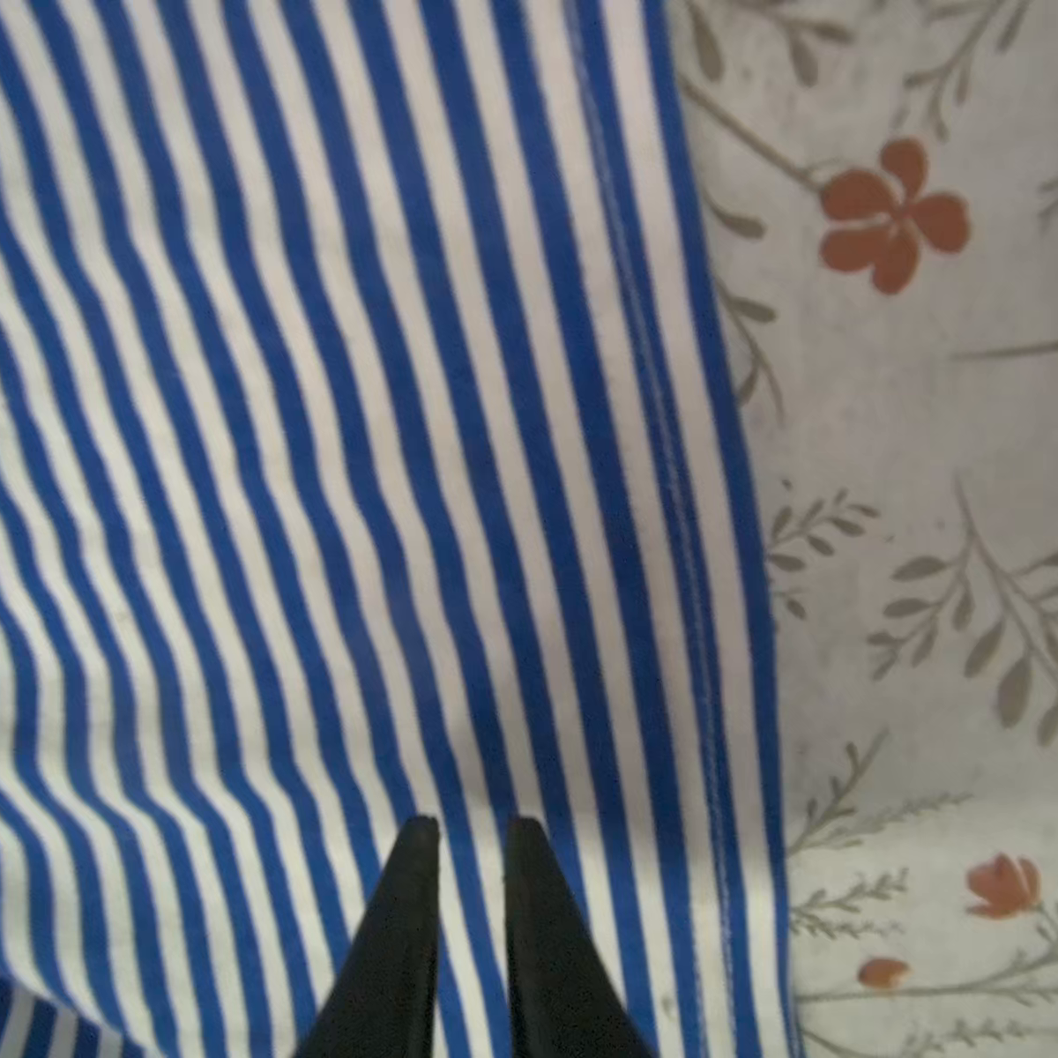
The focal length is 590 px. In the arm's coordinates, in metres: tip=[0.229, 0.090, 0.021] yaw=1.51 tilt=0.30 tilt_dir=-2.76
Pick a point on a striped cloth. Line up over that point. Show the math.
Striped cloth: at (193, 501)
Spot straight below the gripper: (484, 801)
Error right in the image ~ -0.051 m
Error up in the image ~ 0.051 m
Image right, in the arm's axes = (cos(yaw), sin(yaw)) = (cos(1.51), sin(1.51)) = (0.061, 0.998)
Image up, in the arm's axes = (-sin(yaw), cos(yaw)) = (-0.998, 0.061)
Move = error right * image right + error up * image up = -0.051 * (0.061, 0.998) + 0.051 * (-0.998, 0.061) = (-0.054, -0.048) m
Target = tip + move = (0.229, 0.090) + (-0.054, -0.048) = (0.175, 0.042) m
Length of the move = sqrt((-0.054)**2 + (-0.048)**2) = 0.072 m
Lined up before the move (within 0.02 m)? 0.072 >= 0.02, so no
